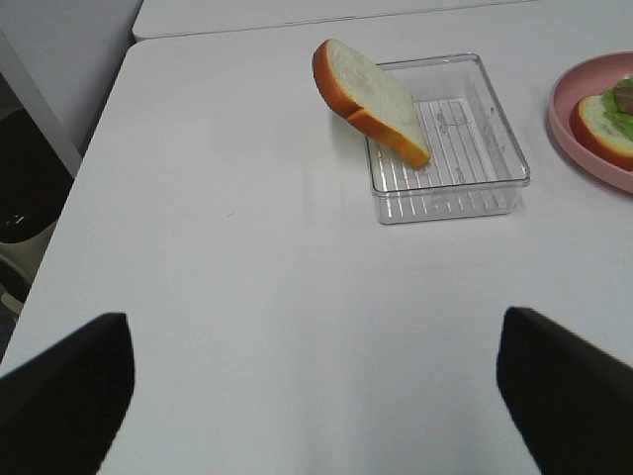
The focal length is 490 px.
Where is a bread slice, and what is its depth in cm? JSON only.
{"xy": [357, 89], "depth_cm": 44.2}
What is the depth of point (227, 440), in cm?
33.7
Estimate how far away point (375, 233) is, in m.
0.443
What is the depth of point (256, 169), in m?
0.509
